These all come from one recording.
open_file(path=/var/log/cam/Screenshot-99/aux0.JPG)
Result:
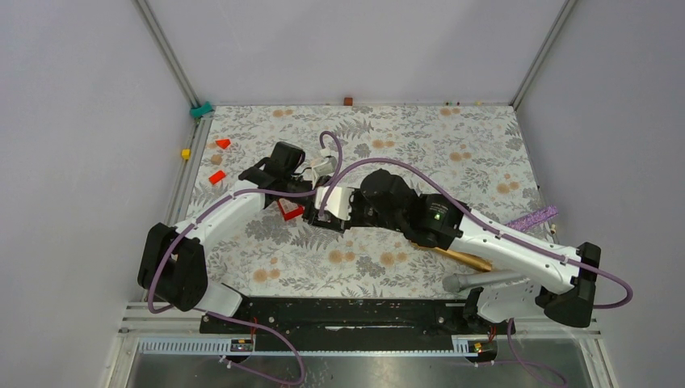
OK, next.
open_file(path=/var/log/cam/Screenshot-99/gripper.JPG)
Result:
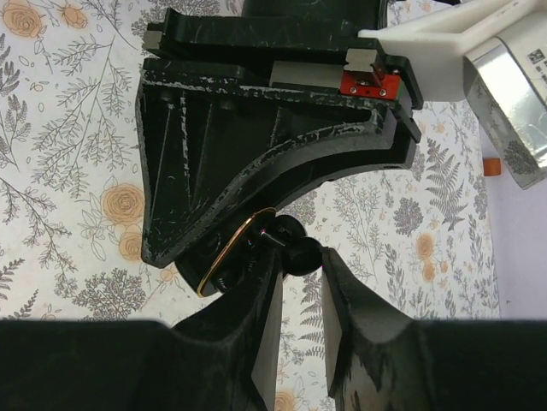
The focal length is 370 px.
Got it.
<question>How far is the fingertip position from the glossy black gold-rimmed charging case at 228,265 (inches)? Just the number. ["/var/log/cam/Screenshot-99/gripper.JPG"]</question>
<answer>1.3</answer>
